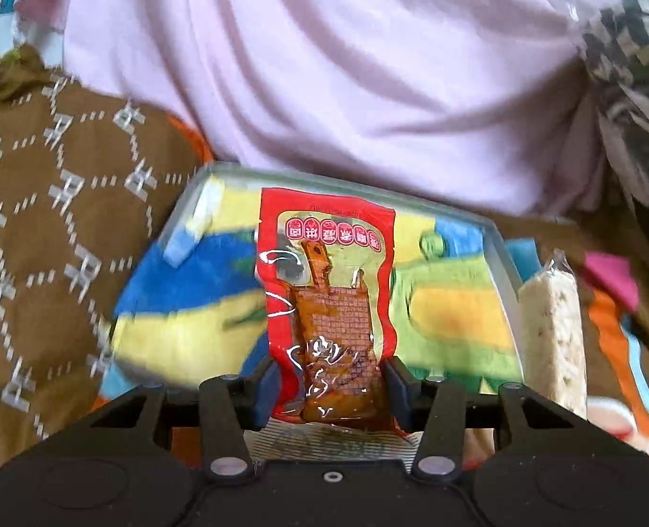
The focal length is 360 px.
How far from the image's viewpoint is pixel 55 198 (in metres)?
0.216

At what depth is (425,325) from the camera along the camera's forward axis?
1.016 feet

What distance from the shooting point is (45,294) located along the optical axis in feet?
0.636

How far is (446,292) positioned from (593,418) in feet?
0.656

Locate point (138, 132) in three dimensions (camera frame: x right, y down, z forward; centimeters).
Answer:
(-17.3, -12.3, 28.1)

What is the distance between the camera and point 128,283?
23.6 cm

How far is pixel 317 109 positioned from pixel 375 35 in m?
0.123

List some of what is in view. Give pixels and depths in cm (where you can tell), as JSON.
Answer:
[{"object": "clear tray", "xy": [503, 255]}, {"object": "pink draped cloth", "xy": [329, 70], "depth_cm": 38.6}, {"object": "red snack packet", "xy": [327, 293], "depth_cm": 14.9}, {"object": "brown patterned blanket", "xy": [35, 236], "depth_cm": 20.2}]

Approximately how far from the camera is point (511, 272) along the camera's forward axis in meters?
0.349

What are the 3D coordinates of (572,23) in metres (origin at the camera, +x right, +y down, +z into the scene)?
(0.317, -0.317, 0.293)

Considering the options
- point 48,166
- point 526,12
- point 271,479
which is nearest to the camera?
point 271,479

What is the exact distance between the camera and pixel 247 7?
33.7cm

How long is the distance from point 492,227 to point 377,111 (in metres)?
0.199

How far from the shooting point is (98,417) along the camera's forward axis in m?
0.070

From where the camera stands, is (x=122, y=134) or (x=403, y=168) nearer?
(x=122, y=134)

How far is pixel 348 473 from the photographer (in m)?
0.058

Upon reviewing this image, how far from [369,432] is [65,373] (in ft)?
0.735
